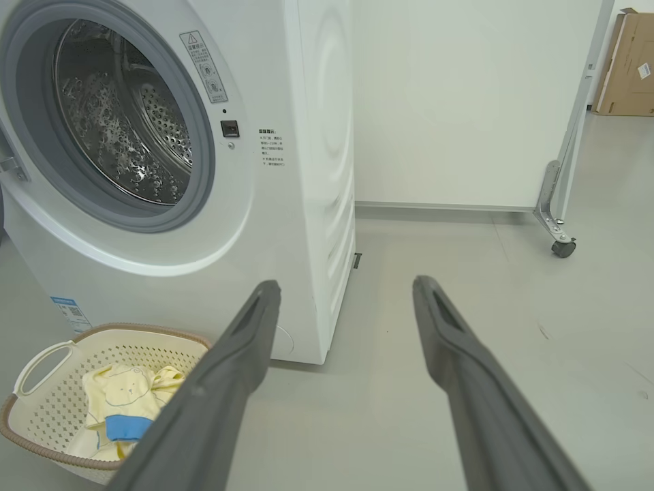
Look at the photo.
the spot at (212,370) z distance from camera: 7.6cm
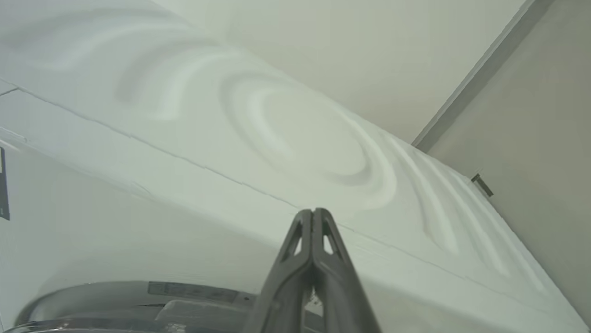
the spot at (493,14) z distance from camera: 64.3cm
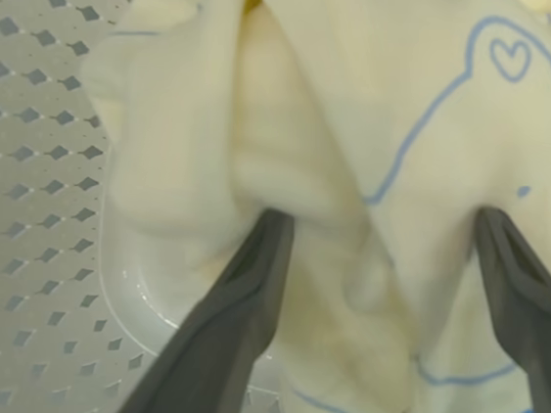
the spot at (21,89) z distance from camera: 17.0cm
